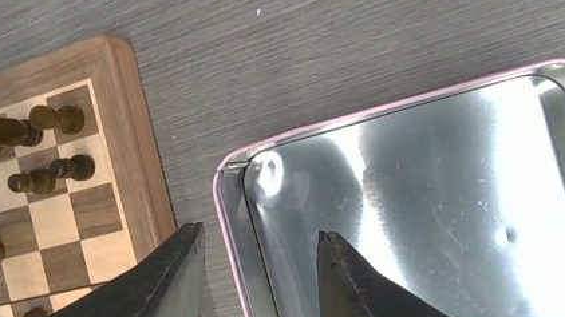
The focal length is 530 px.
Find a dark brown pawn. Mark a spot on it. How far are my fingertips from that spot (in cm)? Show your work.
Where the fingertips would meet: at (258, 242), depth ≈ 14.9 cm
Dark brown pawn: at (68, 119), depth ≈ 30.4 cm
Forward = object depth − fingertip depth = 30.4 − 14.9 = 15.5 cm
Right of the fingertips ≈ -11.3 cm
Down from the fingertips ≈ -5.2 cm
Distance = √(forward² + right² + down²) = √(15.5² + (-11.3)² + (-5.2)²) = 19.9 cm
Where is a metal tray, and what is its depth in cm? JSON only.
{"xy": [485, 193], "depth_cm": 27.9}
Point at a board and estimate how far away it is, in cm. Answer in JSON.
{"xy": [71, 238], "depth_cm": 31.9}
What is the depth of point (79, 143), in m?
0.314
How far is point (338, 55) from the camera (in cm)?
29.7
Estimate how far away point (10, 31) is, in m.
0.351
